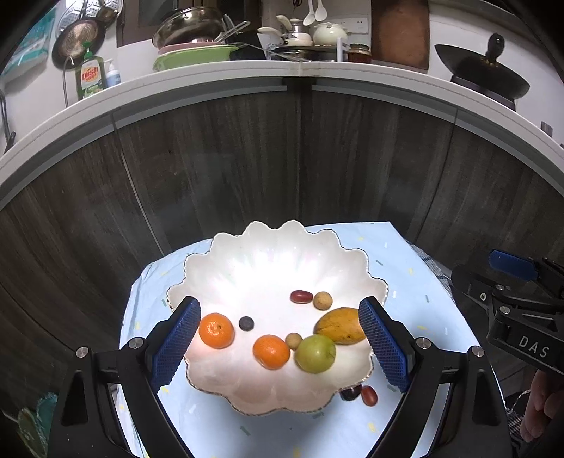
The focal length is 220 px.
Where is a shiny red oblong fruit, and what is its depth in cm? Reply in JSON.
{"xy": [298, 296], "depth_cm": 29.9}
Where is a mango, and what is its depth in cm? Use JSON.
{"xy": [339, 325], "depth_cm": 23.7}
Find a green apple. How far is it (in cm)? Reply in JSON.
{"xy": [316, 352], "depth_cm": 21.2}
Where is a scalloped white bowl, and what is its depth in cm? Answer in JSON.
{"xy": [247, 274], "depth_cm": 33.8}
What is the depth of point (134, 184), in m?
0.316
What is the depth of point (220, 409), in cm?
19.5
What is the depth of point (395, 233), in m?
0.409
